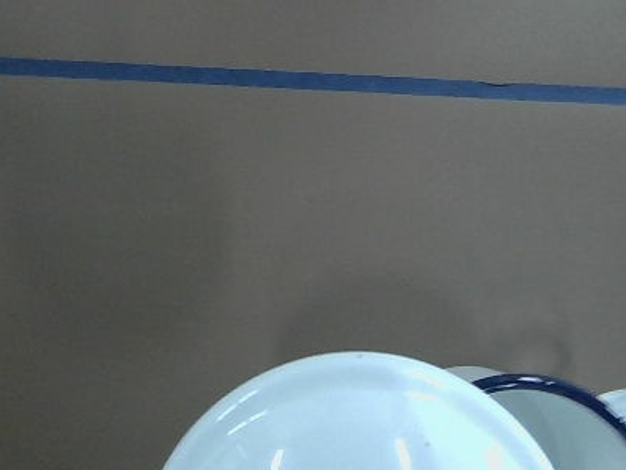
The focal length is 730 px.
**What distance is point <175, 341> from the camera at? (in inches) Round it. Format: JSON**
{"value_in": 15}

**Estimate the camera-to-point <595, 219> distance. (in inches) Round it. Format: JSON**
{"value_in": 16}

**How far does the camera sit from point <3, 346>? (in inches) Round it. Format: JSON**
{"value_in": 15}

